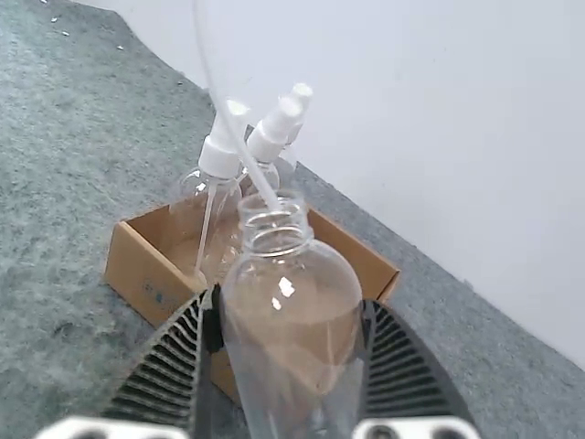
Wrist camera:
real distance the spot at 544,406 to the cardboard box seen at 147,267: 35.2 centimetres.
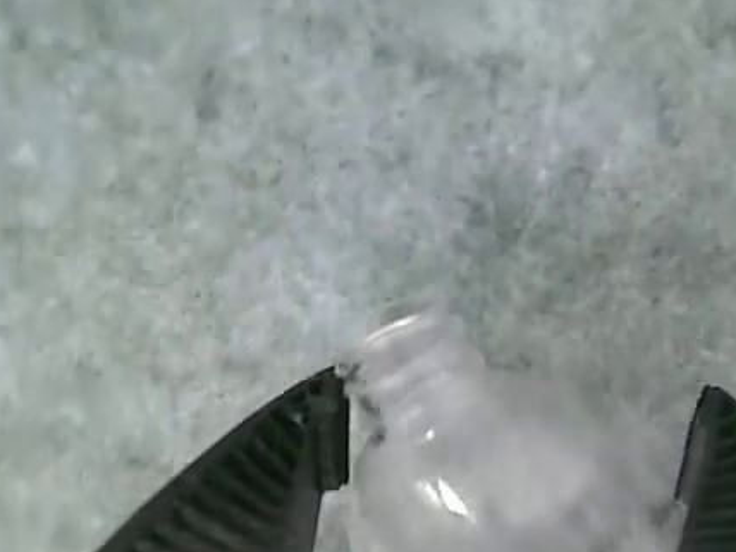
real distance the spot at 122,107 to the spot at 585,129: 7.4 centimetres.
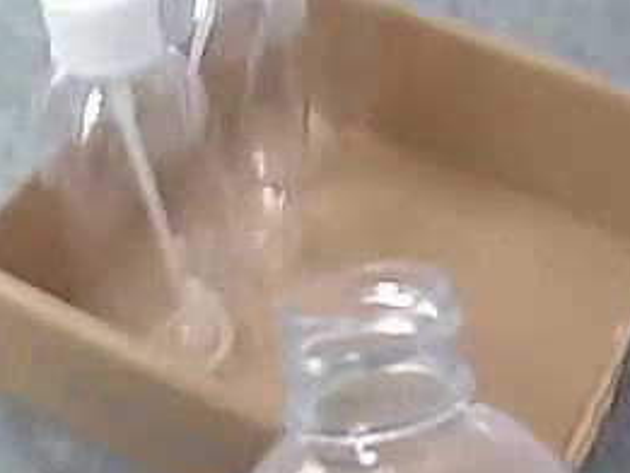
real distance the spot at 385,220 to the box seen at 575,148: 6.5 centimetres.
